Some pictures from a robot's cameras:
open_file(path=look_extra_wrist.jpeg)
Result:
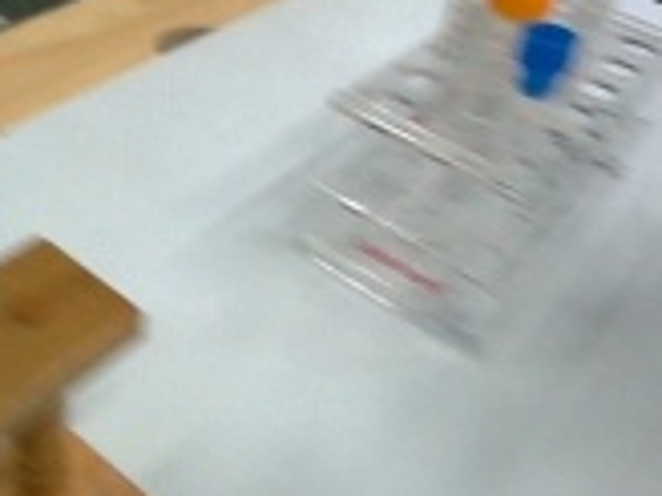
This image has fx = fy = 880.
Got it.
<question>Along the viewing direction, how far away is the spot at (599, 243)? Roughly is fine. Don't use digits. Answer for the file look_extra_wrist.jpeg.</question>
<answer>thirty-nine centimetres</answer>
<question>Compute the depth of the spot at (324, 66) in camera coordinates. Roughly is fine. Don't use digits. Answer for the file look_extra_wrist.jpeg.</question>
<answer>forty-six centimetres</answer>
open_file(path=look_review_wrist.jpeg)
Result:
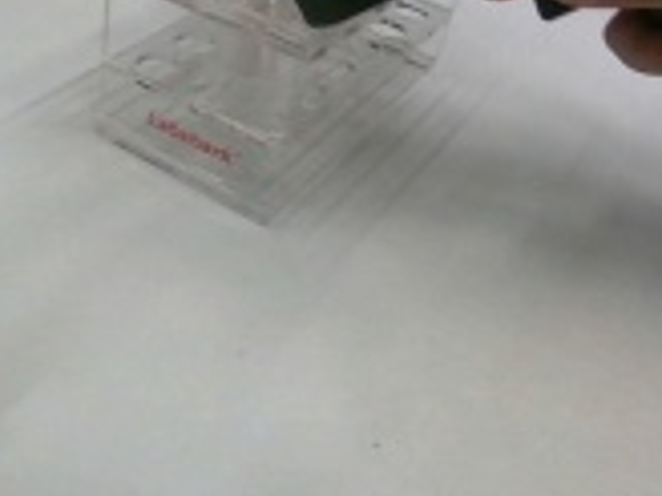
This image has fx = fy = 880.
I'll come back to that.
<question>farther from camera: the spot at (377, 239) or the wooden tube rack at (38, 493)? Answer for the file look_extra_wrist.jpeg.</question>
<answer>the spot at (377, 239)</answer>
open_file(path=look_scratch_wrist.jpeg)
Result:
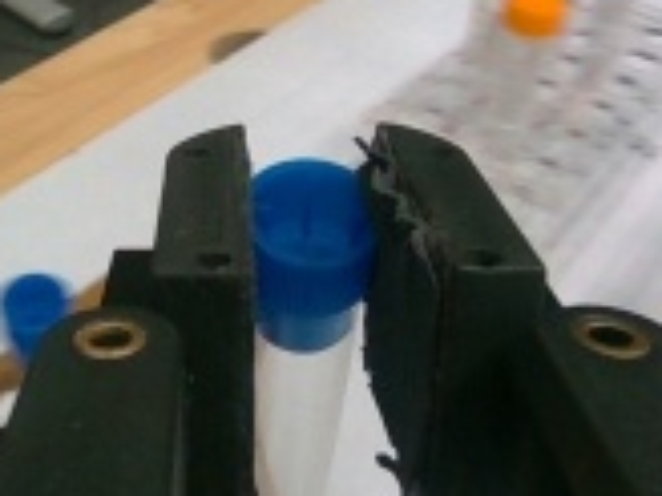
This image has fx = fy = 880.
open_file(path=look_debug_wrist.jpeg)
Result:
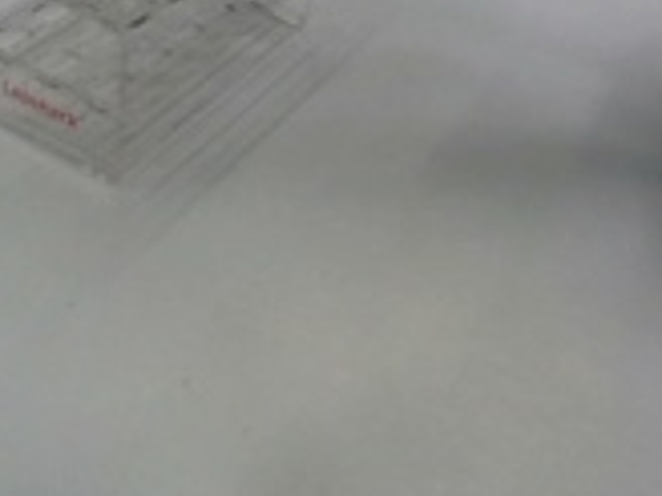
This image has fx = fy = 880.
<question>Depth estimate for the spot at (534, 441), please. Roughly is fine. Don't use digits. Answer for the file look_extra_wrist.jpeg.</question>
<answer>thirty centimetres</answer>
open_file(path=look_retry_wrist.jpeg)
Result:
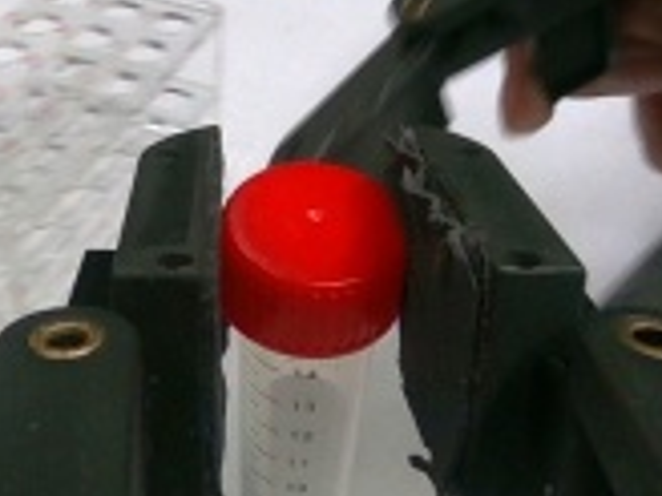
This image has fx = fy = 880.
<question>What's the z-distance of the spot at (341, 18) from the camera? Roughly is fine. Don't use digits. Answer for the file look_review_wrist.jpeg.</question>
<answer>twenty-seven centimetres</answer>
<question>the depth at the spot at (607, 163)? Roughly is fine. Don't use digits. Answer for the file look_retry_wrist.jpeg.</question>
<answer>forty-two centimetres</answer>
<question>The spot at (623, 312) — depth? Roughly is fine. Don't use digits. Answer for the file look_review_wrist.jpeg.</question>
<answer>thirty-two centimetres</answer>
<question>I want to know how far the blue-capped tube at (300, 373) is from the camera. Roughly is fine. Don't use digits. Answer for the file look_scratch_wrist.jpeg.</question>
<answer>eleven centimetres</answer>
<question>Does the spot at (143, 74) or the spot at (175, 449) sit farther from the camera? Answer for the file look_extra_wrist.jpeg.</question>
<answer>the spot at (143, 74)</answer>
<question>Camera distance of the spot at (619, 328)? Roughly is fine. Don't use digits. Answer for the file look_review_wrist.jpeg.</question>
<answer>thirty-one centimetres</answer>
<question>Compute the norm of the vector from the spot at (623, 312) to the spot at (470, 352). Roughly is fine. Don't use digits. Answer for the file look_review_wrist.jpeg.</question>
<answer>seven centimetres</answer>
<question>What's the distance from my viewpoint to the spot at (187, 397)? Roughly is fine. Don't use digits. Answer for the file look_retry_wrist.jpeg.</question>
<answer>eight centimetres</answer>
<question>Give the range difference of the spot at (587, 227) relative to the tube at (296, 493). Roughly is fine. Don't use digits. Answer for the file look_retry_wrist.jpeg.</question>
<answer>twenty-seven centimetres</answer>
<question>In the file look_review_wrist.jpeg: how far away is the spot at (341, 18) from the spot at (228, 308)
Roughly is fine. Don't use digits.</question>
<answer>ten centimetres</answer>
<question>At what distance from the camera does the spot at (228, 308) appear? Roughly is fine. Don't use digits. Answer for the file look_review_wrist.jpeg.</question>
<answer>twenty-eight centimetres</answer>
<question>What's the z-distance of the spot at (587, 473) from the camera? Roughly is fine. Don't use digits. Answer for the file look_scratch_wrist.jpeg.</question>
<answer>six centimetres</answer>
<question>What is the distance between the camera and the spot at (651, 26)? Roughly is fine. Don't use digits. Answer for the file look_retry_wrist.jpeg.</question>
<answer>twenty centimetres</answer>
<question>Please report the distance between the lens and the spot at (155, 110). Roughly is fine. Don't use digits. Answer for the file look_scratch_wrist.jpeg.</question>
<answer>forty-four centimetres</answer>
